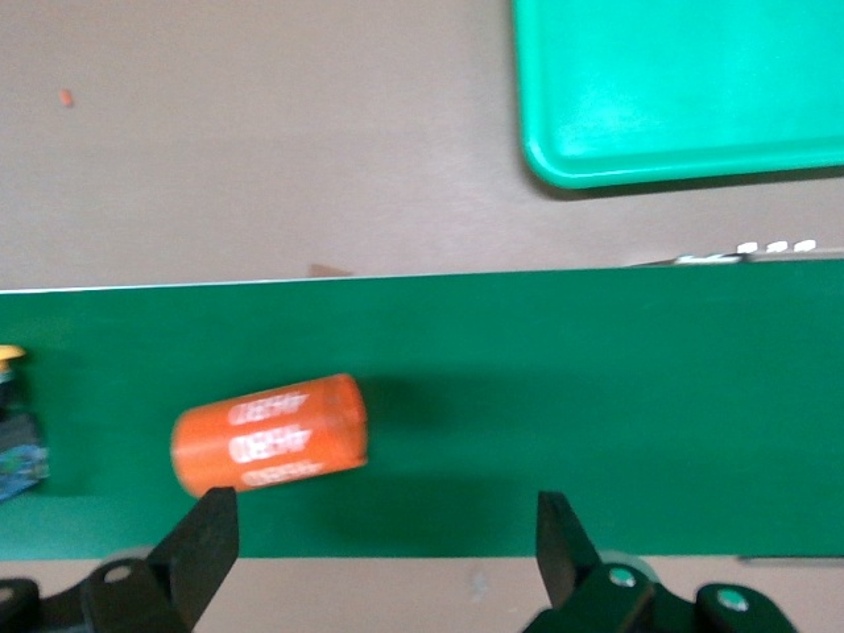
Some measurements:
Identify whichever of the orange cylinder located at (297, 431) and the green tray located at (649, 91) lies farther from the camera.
The green tray.
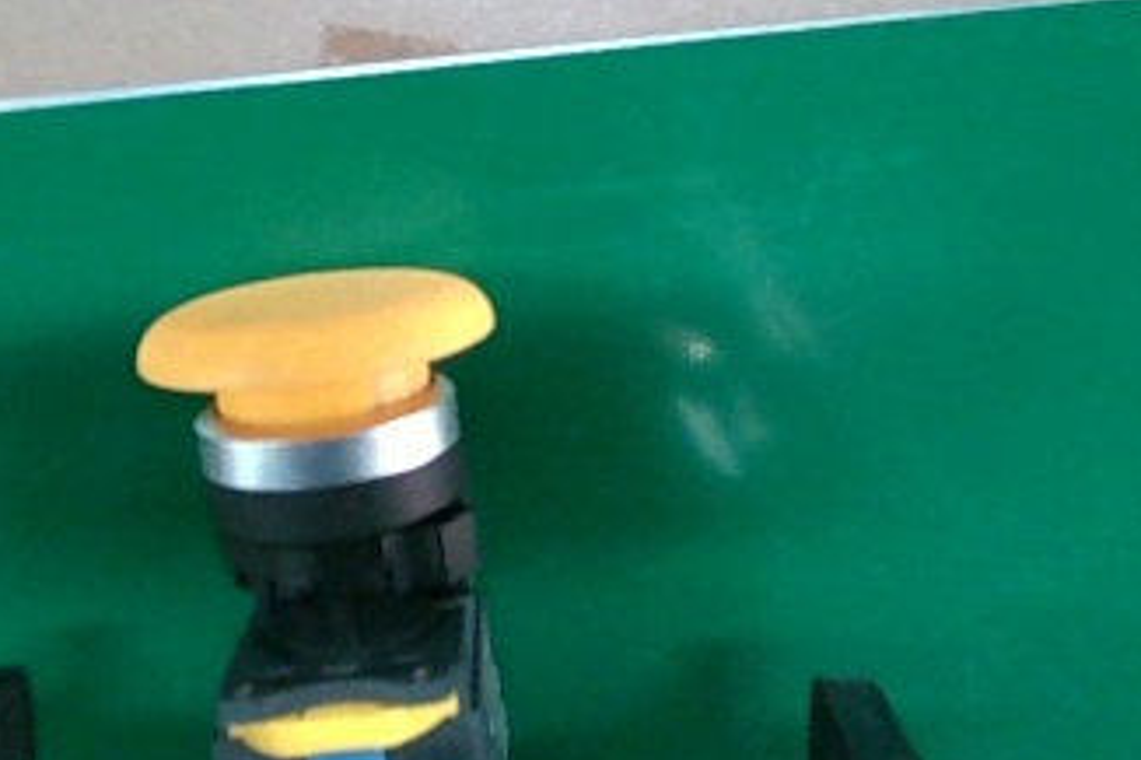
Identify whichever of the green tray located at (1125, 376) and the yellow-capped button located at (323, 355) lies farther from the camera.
The green tray.
